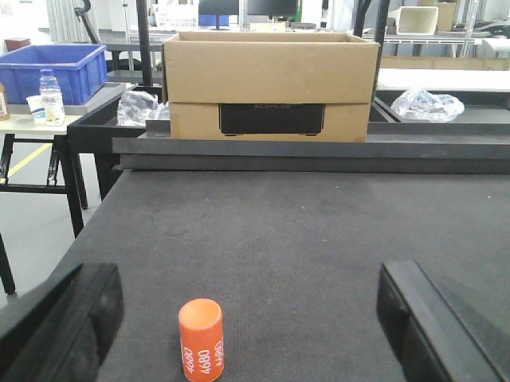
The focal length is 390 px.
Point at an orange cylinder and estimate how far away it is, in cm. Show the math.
Pixel: (201, 340)
Edges: (180, 340), (223, 339)
Span in the image = √((223 - 180)² + (340 - 339)²) = 43 px
Physical span ≈ 4.5 cm
Distance from the camera = focal length · physical span / span in the image = 390 · 4.5 / 43 = 40.8 cm
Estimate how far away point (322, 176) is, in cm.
91.3
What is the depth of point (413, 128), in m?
1.170
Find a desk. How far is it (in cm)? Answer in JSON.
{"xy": [319, 231], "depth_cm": 70.5}
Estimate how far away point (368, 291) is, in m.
0.565
